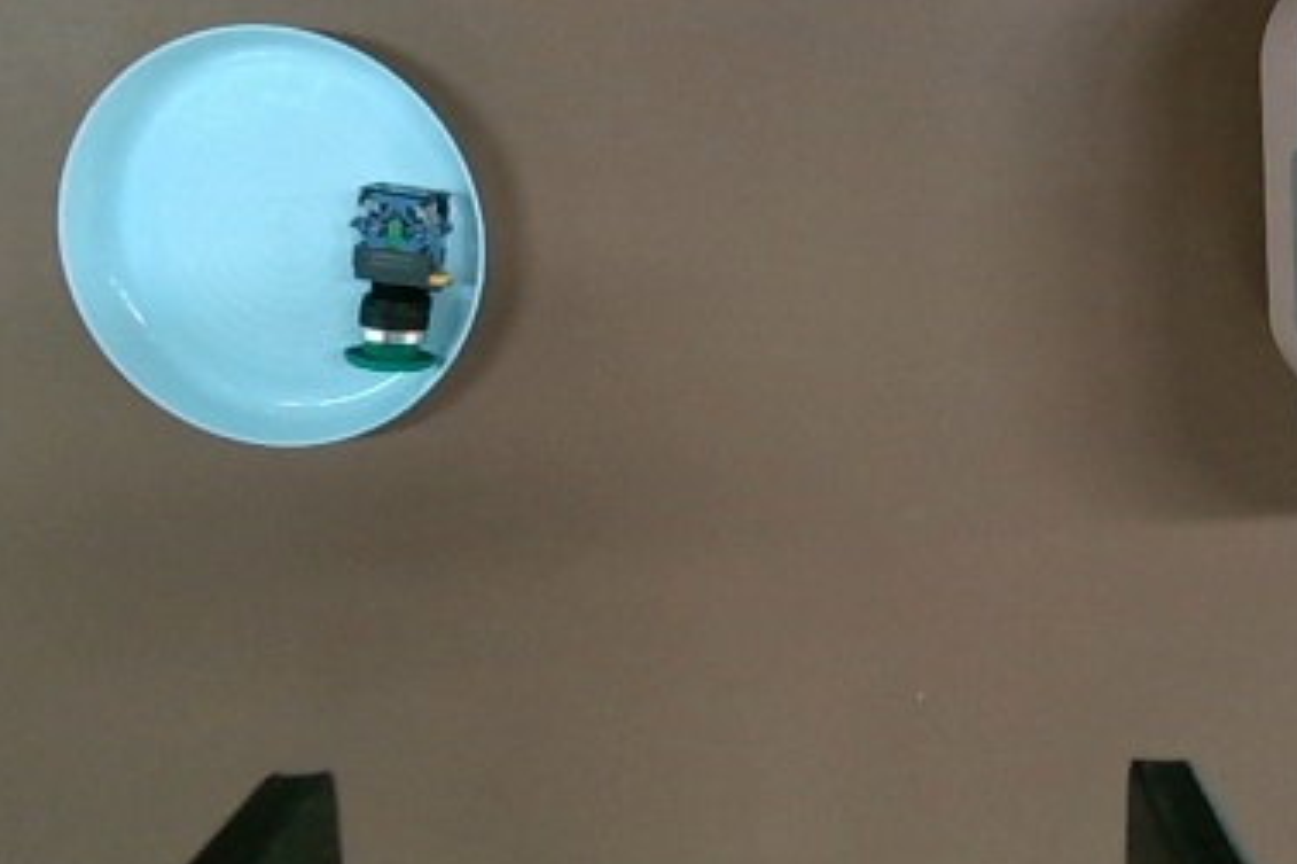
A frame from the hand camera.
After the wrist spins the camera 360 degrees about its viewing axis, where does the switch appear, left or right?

Left.

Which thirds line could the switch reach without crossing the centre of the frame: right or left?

Left.

